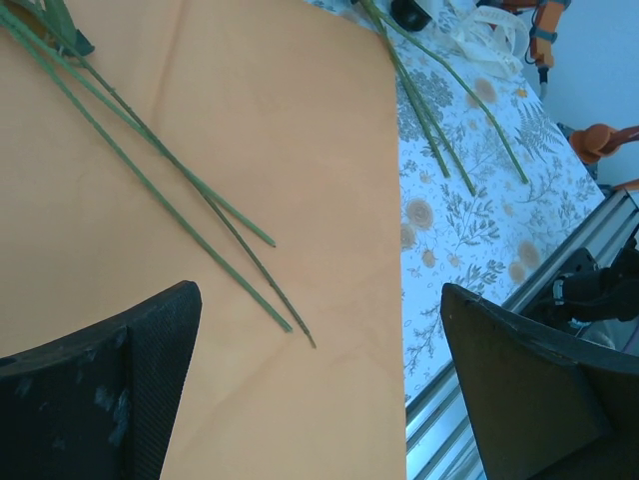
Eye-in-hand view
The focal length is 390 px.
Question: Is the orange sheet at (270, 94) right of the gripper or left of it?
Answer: left

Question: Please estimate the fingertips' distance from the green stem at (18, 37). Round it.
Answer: approximately 37cm

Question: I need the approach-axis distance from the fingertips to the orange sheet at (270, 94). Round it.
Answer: approximately 32cm

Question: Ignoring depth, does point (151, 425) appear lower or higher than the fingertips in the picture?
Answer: lower

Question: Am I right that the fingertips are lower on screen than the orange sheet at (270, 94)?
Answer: yes

